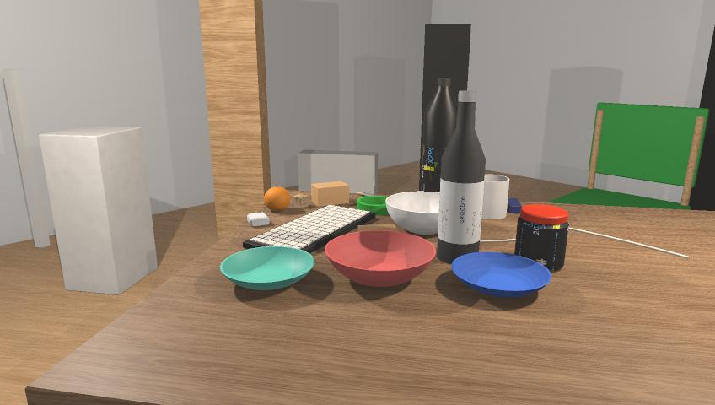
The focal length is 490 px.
depth check: the spot at pixel (478, 180) beyond the block seen at (299, 201)? Reply YES or NO.
Answer: NO
Depth check: is the bowl seen at (415, 204) in front of the spot at pixel (89, 318) from the camera's point of view? Reply YES or NO.
Answer: YES
Of the two, the spot at pixel (497, 241) and the spot at pixel (72, 186), which one is farther back?
Answer: the spot at pixel (72, 186)
Judge whether the spot at pixel (281, 250) lies more than 40 centimeters away from the camera. Reply YES or NO.
Answer: YES
Let me know the depth of the spot at pixel (488, 221). [centimeters]
Answer: 112.6 centimeters
